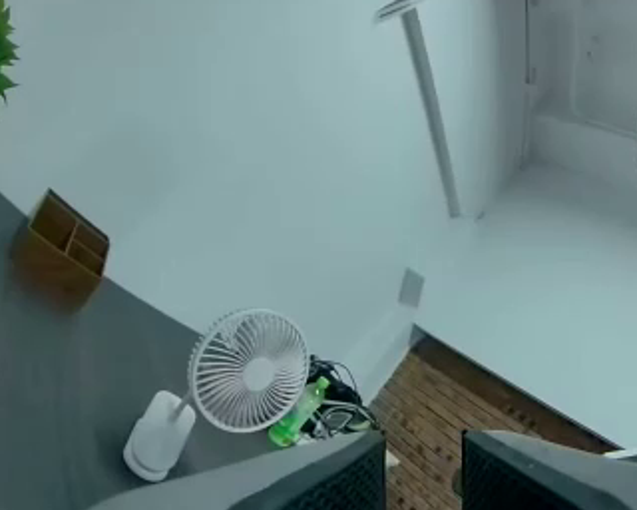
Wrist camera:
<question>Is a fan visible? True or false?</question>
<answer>true</answer>
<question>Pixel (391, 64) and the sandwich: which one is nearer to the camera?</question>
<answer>sandwich not found</answer>
